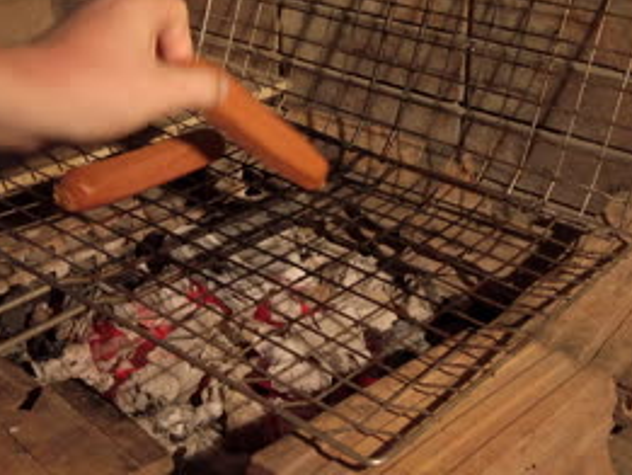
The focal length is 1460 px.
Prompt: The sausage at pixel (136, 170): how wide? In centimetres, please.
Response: 2.5cm

